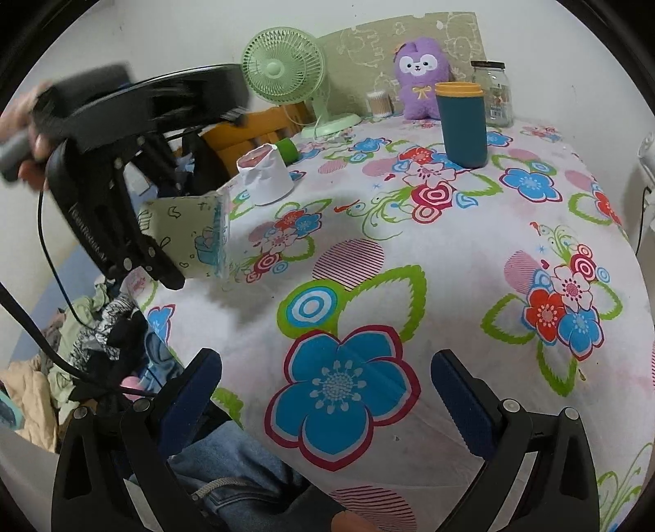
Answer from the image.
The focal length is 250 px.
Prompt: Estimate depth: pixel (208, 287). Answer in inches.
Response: About 9.8 in.

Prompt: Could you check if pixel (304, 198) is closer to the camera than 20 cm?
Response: No.

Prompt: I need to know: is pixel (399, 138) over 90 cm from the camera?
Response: No.

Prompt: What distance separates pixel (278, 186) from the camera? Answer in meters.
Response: About 0.328 m.

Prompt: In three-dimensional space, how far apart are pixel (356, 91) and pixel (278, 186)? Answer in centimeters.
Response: About 49.6 cm.

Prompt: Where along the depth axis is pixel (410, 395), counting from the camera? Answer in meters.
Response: About 0.118 m.

